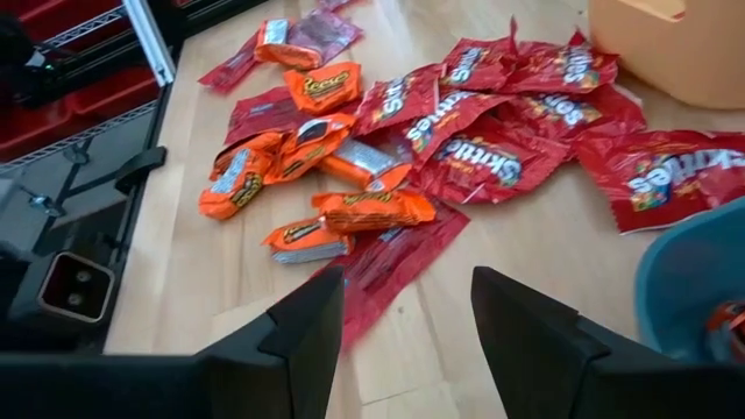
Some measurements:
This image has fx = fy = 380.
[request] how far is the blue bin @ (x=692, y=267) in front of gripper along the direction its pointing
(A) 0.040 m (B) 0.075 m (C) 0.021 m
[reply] (C)
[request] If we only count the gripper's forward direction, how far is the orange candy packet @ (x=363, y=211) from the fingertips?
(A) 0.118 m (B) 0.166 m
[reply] (A)
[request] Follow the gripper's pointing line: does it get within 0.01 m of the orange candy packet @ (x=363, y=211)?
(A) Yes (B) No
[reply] (B)
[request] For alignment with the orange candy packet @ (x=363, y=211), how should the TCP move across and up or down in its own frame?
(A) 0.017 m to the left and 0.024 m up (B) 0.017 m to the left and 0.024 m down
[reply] (B)
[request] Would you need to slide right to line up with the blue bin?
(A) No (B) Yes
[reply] (B)
